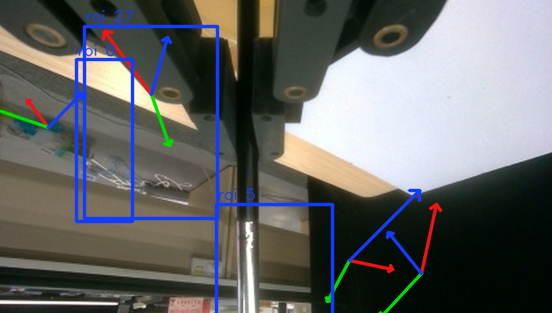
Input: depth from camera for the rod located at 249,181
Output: Roughly 105 millimeters
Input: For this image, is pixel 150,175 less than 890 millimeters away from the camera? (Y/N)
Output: N
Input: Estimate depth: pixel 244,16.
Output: Roughly 97 millimeters
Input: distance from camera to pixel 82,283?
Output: Roughly 775 millimeters
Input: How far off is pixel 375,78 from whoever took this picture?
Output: Roughly 284 millimeters
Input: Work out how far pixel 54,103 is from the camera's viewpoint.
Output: Roughly 1278 millimeters
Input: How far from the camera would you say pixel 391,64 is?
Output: Roughly 268 millimeters
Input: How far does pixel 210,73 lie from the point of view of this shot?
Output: Roughly 78 millimeters
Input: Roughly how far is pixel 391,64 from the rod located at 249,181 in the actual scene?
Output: Roughly 224 millimeters
